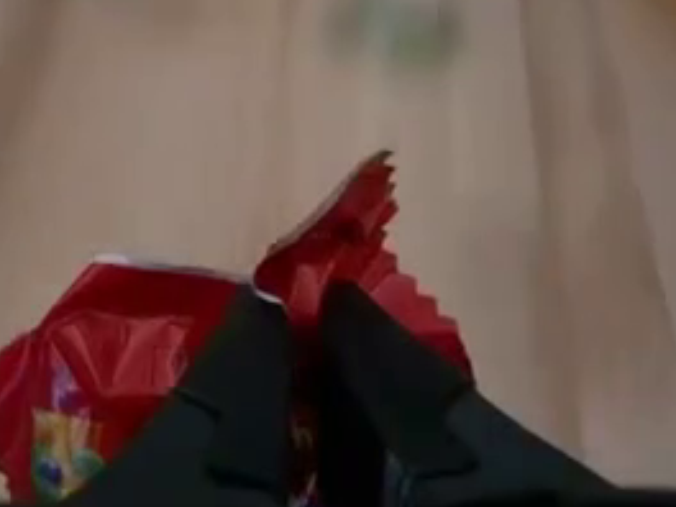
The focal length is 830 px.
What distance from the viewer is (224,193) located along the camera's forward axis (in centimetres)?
36.7

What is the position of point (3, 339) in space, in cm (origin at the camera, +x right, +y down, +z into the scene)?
(-12.8, 3.4, 30.6)

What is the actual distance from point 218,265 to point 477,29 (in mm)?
216

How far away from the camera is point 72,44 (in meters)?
0.395

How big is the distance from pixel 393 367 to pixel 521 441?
0.016 m

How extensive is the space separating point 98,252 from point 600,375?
211 millimetres

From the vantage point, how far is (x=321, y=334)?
0.297 ft

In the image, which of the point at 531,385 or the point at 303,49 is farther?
the point at 303,49

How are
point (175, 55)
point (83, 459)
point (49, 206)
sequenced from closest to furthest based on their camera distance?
point (83, 459)
point (49, 206)
point (175, 55)

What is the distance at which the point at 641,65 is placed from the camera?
1.571 ft

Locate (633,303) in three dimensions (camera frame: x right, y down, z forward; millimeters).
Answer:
(125, 20, 387)

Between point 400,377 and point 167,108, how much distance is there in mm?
328

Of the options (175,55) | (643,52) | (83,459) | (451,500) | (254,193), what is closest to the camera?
(451,500)

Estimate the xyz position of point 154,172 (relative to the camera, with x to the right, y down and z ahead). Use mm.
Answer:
(-83, -36, 365)

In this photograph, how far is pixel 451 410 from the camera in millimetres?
74

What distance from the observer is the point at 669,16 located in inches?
20.00

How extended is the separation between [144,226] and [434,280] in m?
0.126

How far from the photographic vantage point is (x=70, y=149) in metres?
0.360

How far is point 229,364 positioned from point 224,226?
0.923 feet

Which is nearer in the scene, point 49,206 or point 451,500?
point 451,500

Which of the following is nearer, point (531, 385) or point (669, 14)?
point (531, 385)

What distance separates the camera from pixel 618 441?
349mm

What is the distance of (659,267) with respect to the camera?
1.320 feet
